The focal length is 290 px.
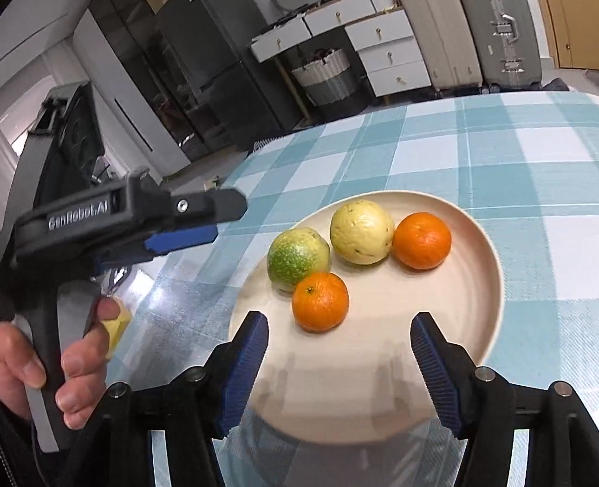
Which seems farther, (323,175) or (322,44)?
(322,44)

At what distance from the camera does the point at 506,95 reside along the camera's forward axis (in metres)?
0.299

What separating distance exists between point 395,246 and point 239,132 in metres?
2.634

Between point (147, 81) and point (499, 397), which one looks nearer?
point (499, 397)

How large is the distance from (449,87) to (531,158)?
5.900ft

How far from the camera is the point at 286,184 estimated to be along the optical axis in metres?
0.410

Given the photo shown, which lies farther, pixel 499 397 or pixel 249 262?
pixel 249 262

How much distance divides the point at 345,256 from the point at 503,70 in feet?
6.210

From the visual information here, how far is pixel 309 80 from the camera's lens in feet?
6.289

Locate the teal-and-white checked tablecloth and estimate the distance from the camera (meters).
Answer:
(557,168), 0.182 meters

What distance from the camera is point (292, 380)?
192mm

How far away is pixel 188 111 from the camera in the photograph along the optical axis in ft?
9.004

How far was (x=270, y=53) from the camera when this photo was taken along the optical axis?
190.2 centimetres

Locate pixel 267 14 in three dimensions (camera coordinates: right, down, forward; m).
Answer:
(-0.393, -2.132, 2.029)

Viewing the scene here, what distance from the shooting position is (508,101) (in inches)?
11.28

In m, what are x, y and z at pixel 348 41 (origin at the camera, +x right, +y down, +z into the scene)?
(0.305, -1.512, 1.720)

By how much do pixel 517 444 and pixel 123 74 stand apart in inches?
153.49

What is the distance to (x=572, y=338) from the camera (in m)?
0.104
